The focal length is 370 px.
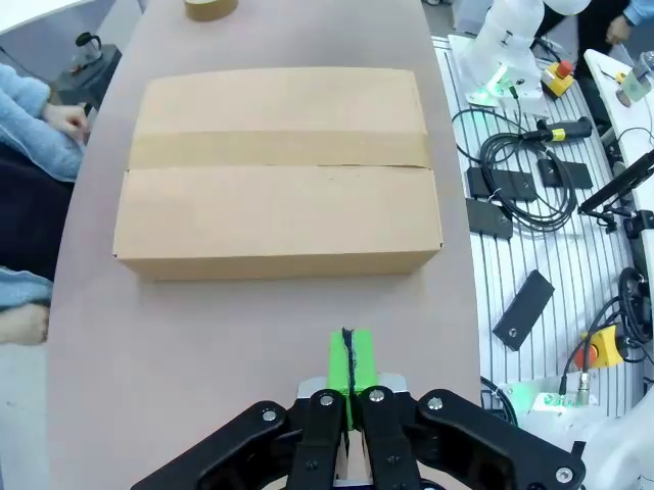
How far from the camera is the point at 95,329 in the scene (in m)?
0.423

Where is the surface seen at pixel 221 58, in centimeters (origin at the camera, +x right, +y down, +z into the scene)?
(-18.2, -33.5, 57.0)

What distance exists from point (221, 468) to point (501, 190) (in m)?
0.694

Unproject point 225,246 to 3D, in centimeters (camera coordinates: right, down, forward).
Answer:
(-10.0, -0.3, 36.2)

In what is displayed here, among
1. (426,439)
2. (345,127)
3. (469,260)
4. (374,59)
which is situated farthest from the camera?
(374,59)

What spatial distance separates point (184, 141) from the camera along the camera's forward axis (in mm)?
398

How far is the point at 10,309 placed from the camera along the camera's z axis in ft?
1.454

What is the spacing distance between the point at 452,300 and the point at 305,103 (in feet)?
1.017

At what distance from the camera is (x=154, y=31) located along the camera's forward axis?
1.953ft

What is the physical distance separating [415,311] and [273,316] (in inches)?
6.98

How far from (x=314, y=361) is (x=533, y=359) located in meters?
0.428

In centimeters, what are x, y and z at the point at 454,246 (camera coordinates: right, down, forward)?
(17.6, -0.5, 48.3)

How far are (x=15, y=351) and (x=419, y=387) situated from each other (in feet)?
5.546

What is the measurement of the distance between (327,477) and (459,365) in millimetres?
406

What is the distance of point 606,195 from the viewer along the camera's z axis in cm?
51.3

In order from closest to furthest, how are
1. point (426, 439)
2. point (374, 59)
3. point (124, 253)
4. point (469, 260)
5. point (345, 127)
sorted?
point (426, 439)
point (124, 253)
point (345, 127)
point (469, 260)
point (374, 59)

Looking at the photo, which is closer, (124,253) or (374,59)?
(124,253)

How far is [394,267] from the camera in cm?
43.1

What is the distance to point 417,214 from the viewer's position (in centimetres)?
38.2

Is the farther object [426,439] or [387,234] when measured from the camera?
[387,234]

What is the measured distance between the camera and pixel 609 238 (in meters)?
0.666

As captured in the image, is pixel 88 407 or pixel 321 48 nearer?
pixel 88 407

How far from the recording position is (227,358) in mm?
425
